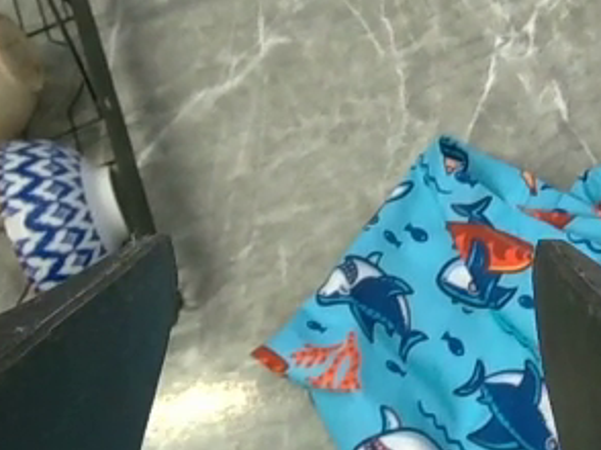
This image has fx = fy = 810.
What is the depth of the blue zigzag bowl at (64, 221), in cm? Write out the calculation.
Real size ≈ 6.3 cm
Edge pixels: (5, 222), (110, 191)
Size in the image = √((110 - 5)² + (222 - 191)²) = 109 px
Distance = focal length · real size / size in the image = 810 · 6.3 / 109 = 46.8 cm
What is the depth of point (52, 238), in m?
0.458
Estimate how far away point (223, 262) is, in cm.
55.5
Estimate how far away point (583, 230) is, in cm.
48.2
